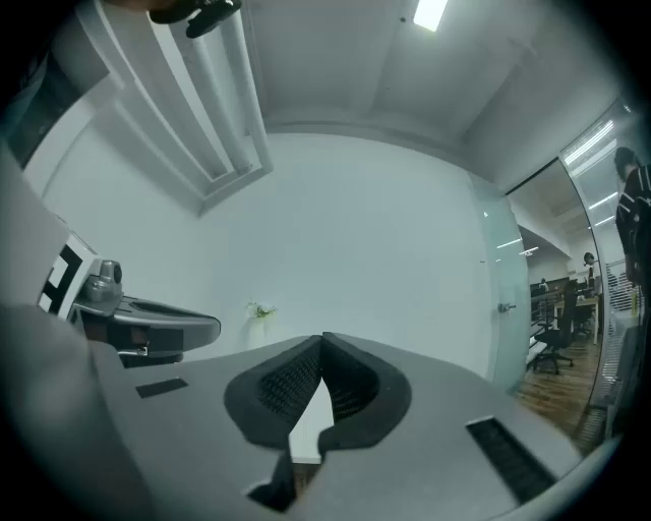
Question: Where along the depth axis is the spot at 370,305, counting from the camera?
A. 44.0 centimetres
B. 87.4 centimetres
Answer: B. 87.4 centimetres

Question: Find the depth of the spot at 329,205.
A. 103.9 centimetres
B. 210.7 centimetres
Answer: A. 103.9 centimetres

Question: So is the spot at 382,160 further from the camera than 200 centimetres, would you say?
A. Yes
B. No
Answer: B. No

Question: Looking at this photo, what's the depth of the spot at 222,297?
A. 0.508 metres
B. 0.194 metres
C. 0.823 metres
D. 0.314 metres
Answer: C. 0.823 metres

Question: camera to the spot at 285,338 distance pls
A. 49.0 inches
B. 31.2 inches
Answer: B. 31.2 inches

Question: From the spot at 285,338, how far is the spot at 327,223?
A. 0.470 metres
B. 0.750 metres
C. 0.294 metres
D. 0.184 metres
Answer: B. 0.750 metres

